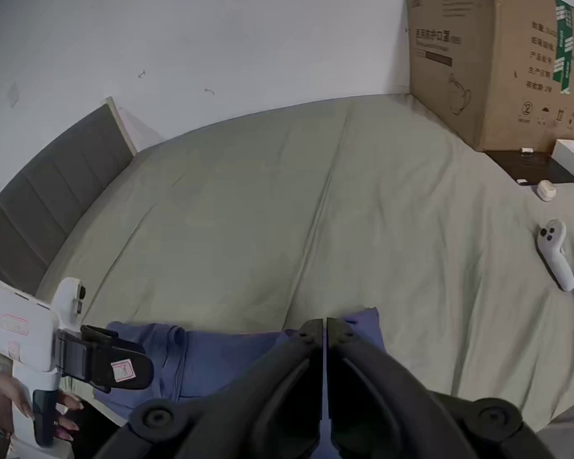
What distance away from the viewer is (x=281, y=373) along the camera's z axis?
70 millimetres

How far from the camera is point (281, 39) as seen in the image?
794 millimetres

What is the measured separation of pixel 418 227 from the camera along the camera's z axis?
1.140 feet

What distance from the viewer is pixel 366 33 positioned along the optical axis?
0.73 metres

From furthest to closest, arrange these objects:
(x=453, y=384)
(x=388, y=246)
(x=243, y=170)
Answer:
(x=243, y=170)
(x=388, y=246)
(x=453, y=384)

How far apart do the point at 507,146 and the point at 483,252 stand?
0.43m

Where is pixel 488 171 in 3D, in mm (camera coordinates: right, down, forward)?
(455, -135, 398)

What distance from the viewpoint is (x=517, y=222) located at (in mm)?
287

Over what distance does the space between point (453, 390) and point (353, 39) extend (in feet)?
3.75

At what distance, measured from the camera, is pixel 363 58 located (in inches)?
31.91

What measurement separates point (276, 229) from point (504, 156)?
2.000ft

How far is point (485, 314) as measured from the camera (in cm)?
21.9

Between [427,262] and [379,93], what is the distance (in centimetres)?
93.3

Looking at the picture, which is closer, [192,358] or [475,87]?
[192,358]

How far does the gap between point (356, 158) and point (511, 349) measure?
1.619ft

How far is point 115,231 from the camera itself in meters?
0.59

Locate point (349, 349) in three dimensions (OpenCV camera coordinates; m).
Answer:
(0.022, 0.045, 0.079)

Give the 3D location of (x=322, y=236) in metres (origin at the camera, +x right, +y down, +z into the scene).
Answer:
(0.059, 0.011, 0.387)

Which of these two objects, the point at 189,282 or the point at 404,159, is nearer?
the point at 189,282

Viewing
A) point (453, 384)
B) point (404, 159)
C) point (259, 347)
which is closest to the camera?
point (453, 384)

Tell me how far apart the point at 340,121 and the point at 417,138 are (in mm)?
271

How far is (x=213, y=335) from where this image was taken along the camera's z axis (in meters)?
0.31

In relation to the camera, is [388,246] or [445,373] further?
[388,246]
